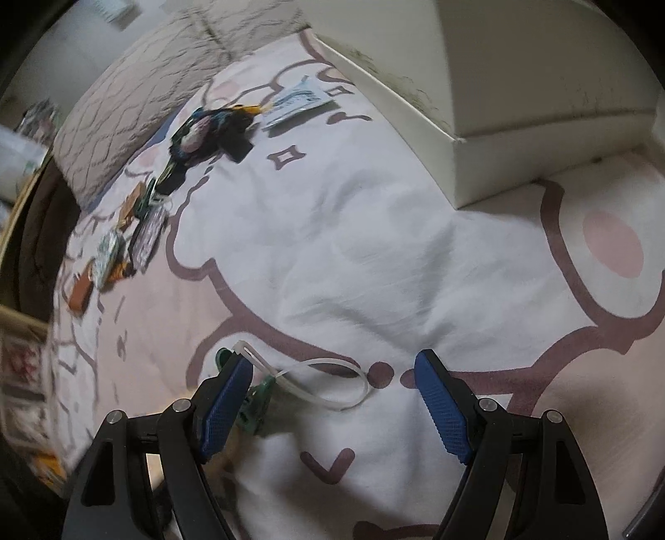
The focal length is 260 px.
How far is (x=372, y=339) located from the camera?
0.364 ft

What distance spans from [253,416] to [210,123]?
25.7cm

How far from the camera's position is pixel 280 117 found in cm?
18.9

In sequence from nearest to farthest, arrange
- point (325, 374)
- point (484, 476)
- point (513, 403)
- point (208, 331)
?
point (484, 476) → point (513, 403) → point (325, 374) → point (208, 331)

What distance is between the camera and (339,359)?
11.4cm

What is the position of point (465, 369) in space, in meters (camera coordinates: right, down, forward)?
(0.053, 0.034, 0.090)

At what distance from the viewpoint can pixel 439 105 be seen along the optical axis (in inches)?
3.04

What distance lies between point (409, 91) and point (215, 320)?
0.174 metres

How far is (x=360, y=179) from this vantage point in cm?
14.6

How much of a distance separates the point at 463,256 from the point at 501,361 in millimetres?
49

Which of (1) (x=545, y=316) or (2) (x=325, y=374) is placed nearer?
(1) (x=545, y=316)

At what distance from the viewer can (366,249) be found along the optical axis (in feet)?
0.425

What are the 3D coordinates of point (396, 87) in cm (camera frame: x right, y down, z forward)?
(3.3, -10.7, 10.5)

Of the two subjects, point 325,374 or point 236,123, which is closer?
point 325,374

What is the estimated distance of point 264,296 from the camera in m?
0.144

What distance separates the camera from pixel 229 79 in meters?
0.272

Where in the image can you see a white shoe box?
(519,84)

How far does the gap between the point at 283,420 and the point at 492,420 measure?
0.319ft
